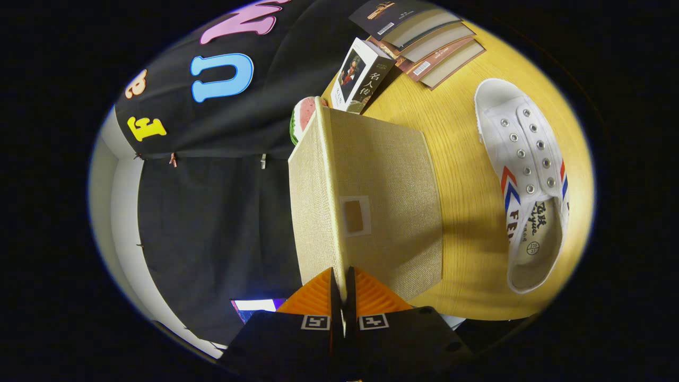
| range to the white book at <360, 77> | 10.1 inches. |
| direct distance point <366, 192>–point <241, 138> | 40.2 inches. |
| distance camera to the watermelon-slice toy at <302, 116> | 19.4 inches. |
| nearer item, the wooden table at <461, 159> vs point <308, 79> | The wooden table at <461, 159>. |
| the beige fabric storage box at <390, 223> distance from lens | 6.7 inches. |
| point <219, 165> camera distance | 35.0 inches. |
| farther from camera (point <366, 192> vs point <241, 138>) | Point <241, 138>. |
